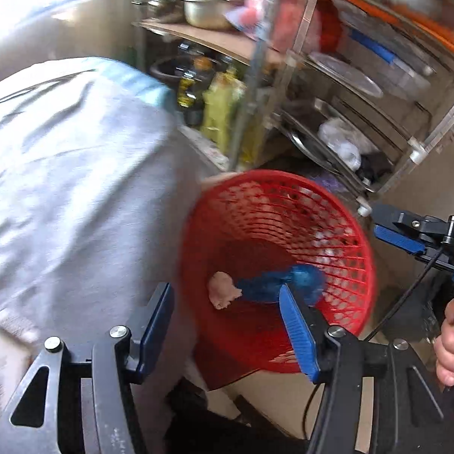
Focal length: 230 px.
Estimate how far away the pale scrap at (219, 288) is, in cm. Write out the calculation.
Real size ≈ 4.4 cm
Edges: (211, 277), (230, 303)
Size in pixels = √((230 - 211)² + (303 - 277)²) = 32 px
Depth = focal length × real size / size in pixels = 230 × 4.4 / 32 = 31.6 cm
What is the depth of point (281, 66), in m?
0.389
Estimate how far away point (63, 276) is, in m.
0.144
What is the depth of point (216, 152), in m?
0.765
